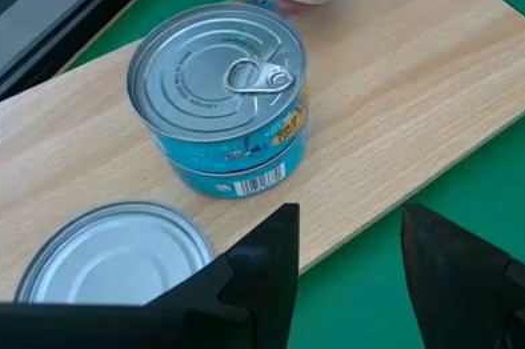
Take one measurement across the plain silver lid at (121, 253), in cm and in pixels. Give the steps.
Actual size ≈ 7.8 cm
Opposite edges: (37, 253), (212, 253)
Apparent size = 212 - 37 = 175 px
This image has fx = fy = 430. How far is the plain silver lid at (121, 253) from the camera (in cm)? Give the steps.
Distance = focal length · actual size / apparent size = 430 · 7.8 / 175 = 19.2 cm
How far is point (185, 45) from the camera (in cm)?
21.2
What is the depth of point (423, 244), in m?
0.090
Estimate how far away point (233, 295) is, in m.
0.061
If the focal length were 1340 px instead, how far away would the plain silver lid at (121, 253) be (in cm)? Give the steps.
Distance = focal length · actual size / apparent size = 1340 · 7.8 / 175 = 59.7 cm
